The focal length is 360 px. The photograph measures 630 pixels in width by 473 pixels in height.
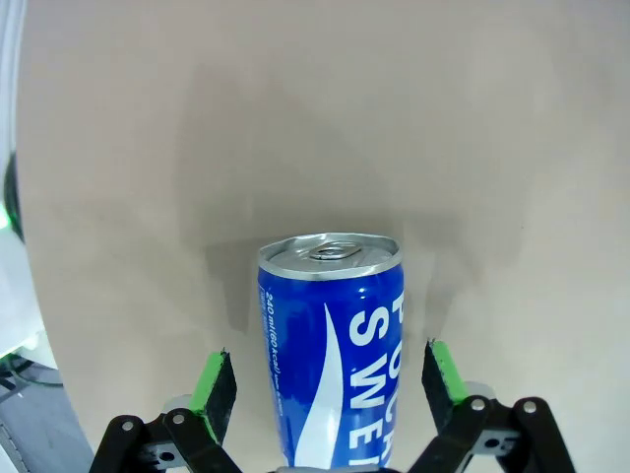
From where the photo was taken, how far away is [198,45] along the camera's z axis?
129mm

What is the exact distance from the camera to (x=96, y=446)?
0.205 m

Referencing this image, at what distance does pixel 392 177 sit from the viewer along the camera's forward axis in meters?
0.137

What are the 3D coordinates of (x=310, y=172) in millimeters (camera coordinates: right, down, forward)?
(-4, -28, 140)

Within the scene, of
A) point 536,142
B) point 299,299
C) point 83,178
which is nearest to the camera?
point 299,299

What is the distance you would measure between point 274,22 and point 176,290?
126 mm

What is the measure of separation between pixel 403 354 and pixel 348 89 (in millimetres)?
117

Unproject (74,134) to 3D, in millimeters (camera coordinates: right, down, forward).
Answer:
(-122, -55, 144)

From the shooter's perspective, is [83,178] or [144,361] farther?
[144,361]

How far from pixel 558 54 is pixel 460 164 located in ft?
0.233

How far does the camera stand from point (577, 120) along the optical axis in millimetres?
121

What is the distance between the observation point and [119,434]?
0.081m

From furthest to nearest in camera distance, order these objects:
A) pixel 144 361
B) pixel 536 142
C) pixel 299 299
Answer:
pixel 144 361 → pixel 536 142 → pixel 299 299

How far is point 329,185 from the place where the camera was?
0.460 feet

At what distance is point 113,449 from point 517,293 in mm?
165

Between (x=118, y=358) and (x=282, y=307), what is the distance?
0.437 ft

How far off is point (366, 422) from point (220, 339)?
0.274 ft

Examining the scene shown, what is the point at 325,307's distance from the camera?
9.8cm

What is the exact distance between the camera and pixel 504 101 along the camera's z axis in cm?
12.4

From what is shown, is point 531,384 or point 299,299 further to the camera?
point 531,384

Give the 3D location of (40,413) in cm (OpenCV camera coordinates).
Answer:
(-123.1, 74.5, 111.0)

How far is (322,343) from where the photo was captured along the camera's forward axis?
0.101 meters

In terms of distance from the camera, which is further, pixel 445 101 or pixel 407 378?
pixel 407 378
